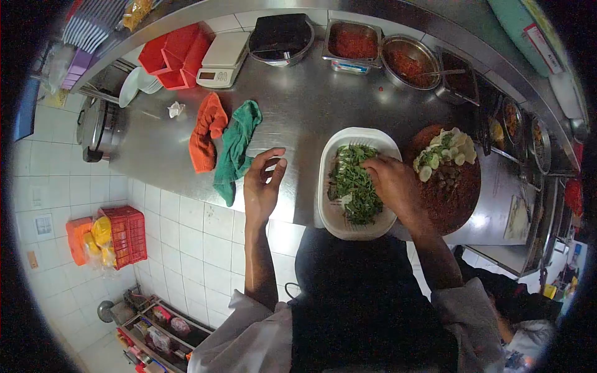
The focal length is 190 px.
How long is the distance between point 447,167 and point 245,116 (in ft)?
2.031

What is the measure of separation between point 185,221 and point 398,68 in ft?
6.074

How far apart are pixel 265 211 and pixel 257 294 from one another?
18.0 cm

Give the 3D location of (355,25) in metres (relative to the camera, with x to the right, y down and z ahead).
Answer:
(0.168, -0.495, 0.442)

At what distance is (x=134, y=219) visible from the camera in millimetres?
1340

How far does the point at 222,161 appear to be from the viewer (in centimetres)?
53.0

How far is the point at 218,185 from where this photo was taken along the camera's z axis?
54.2 cm

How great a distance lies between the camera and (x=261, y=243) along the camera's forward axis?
1.148 ft

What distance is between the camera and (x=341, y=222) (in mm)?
486

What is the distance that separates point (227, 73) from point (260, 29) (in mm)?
179

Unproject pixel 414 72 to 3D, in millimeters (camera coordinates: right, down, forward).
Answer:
(350, -340, 452)

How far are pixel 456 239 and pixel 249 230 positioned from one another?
677mm

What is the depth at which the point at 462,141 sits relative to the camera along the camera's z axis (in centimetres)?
41.0

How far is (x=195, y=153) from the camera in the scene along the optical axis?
1.718 feet

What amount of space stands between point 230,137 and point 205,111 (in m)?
0.138

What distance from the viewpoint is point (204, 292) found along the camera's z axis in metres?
1.461

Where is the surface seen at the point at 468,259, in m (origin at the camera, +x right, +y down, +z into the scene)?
(1.427, 0.673, 1.074)

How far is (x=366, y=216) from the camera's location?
483 millimetres
